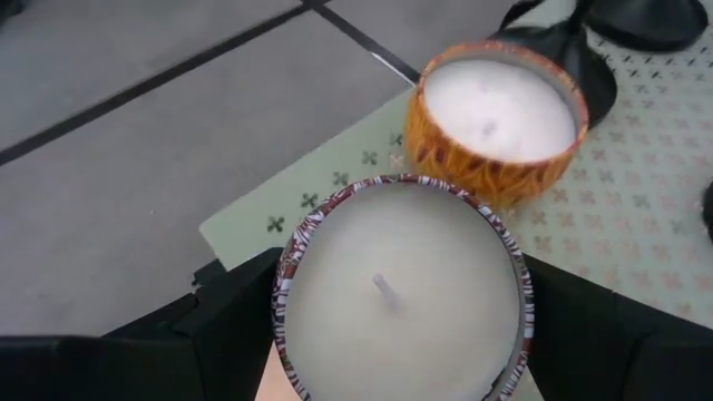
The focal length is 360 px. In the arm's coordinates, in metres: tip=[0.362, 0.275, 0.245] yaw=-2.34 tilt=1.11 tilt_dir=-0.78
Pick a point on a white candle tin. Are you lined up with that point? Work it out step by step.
White candle tin: pixel (403, 292)
Spot straight below the gripper: (392, 266)
Offset right in the picture: about 0.001 m
Offset up in the picture: about -0.016 m
Picture right, in the arm's axes = (cos(yaw), sin(yaw)) = (cos(-2.34), sin(-2.34)) = (-0.696, -0.718)
Picture up, in the arm's axes = (-sin(yaw), cos(yaw)) = (0.718, -0.696)
Move = offset right * picture right + offset up * picture up = 0.001 * (-0.696, -0.718) + (-0.016) * (0.718, -0.696) = (-0.012, 0.010) m
Target = tip + move = (0.362, 0.275) + (-0.012, 0.010) = (0.350, 0.285) m
Length of the move = sqrt((-0.012)^2 + 0.010^2) = 0.016 m
Lined up (within 0.02 m)? 0.016 < 0.02, so yes
